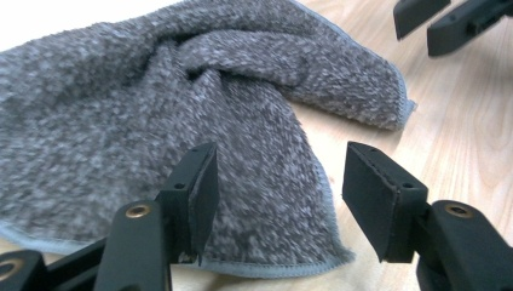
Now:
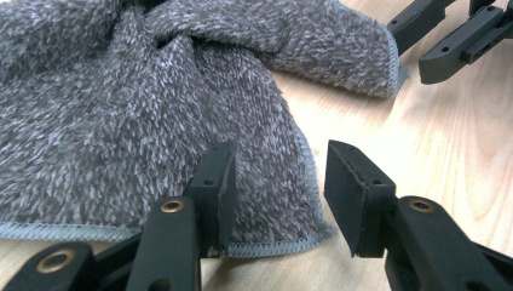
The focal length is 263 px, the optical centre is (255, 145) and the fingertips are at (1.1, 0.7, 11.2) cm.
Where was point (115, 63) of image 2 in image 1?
[150, 93]
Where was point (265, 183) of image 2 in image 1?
[286, 208]
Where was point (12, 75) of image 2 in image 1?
[58, 102]
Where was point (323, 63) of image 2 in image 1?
[339, 98]
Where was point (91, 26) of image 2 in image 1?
[131, 59]
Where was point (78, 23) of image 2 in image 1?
[119, 57]
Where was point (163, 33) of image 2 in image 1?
[195, 67]
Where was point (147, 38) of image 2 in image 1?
[179, 71]
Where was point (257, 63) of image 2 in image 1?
[278, 96]
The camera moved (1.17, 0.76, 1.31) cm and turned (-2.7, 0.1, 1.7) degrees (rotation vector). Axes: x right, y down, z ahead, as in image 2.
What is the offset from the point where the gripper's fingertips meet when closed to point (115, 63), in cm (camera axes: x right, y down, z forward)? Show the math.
Same point in image 1: (150, 93)
Lens distortion: small
Without the rotation = (150, 93) rotated by (2.7, -0.1, -1.7) degrees = (147, 83)
Parallax in x = 147 − 115 = 32 px
Pixels from centre = 147 − 255 = -108 px
Depth = (focal length × move right − pixels from centre × move ahead) / parallax = (263 × 1.17 − (-108) × 1.31) / 32 = (307.71 − (-141.48)) / 32 = 449.19 / 32 = 14.0 cm
Right of the camera = (x − centre x) × depth / focal length = (115 − 255) × 14.0 / 263 = -7.5 cm
Down from the camera = (y − centre y) × depth / focal length = (63 − 145) × 14.0 / 263 = -4.4 cm
Offset = (right, down, depth) − fingertips = (-7.5, -4.4, 14.0) − (1.1, 0.7, 11.2) = (-8.6, -5.1, 2.8) cm
Is that point where the fingertips would close? no
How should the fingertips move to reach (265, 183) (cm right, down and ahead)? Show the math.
Same point in image 1: (286, 208)
Lens distortion: small
Without the rotation = (286, 208) rotated by (2.7, -0.1, -1.7) degrees = (287, 194)
Parallax in x = 287 − 265 = 22 px
Pixels from centre = 287 − 255 = 32 px
Depth = (focal length × move right − pixels from centre × move ahead) / parallax = (263 × 1.17 − 32 × 1.31) / 22 = (307.71 − 41.92) / 22 = 265.79 / 22 = 12.1 cm
Right of the camera = (x − centre x) × depth / focal length = (265 − 255) × 12.1 / 263 = 0.5 cm
Down from the camera = (y − centre y) × depth / focal length = (183 − 145) × 12.1 / 263 = 1.7 cm
Offset = (right, down, depth) − fingertips = (0.5, 1.7, 12.1) − (1.1, 0.7, 11.2) = (-0.6, 1.0, 0.9) cm
Is that point where the fingertips would close? maybe
